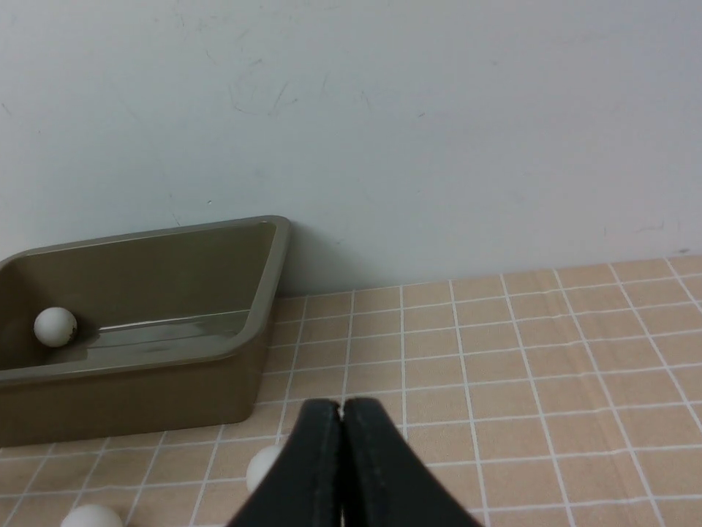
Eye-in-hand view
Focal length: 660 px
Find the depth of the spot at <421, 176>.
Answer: 61.0 centimeters
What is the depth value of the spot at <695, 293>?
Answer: 57.2 centimeters
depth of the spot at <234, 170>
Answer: 62.2 centimeters
